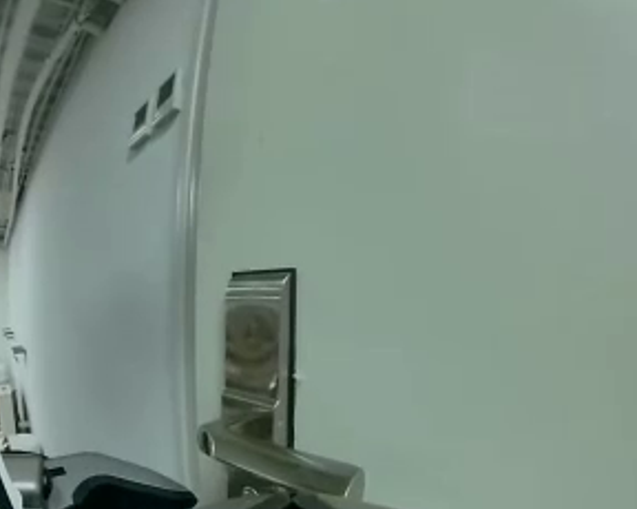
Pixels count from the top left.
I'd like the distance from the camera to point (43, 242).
Approximately 1444 mm
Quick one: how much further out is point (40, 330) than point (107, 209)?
Approximately 659 mm
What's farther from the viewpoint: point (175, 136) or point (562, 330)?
Point (175, 136)
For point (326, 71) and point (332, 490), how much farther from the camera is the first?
Approximately 123 mm
